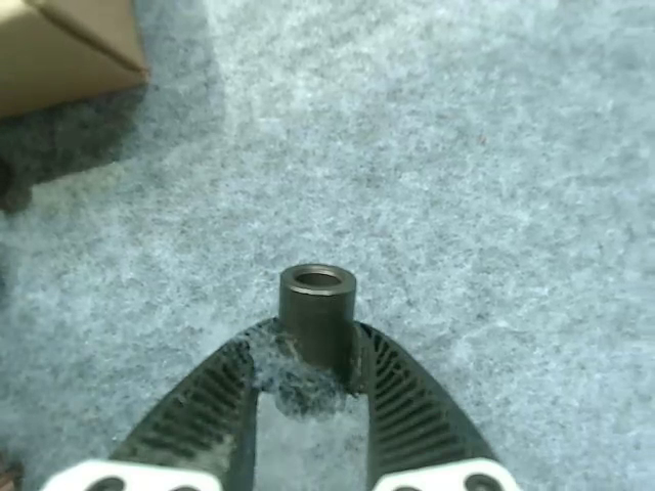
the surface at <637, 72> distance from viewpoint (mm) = 136
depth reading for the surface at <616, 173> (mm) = 138
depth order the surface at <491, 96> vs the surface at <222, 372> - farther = surface at <491, 96>
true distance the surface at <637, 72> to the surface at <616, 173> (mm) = 30
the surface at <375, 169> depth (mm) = 143
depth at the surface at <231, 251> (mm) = 147
